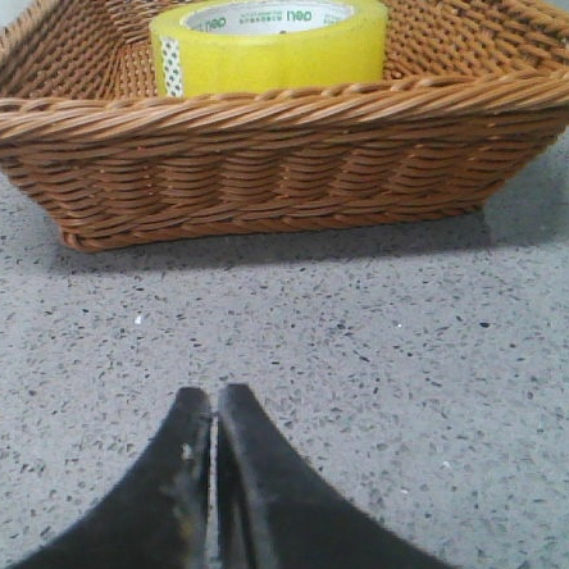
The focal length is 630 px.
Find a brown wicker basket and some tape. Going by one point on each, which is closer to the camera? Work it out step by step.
Brown wicker basket: pixel (272, 154), depth ≈ 21.3 cm
Tape: pixel (271, 44), depth ≈ 25.6 cm
Comparison: 21.3 < 25.6
Answer: brown wicker basket
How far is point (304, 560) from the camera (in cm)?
5.9
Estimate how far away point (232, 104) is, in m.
0.195
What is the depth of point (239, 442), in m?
0.088
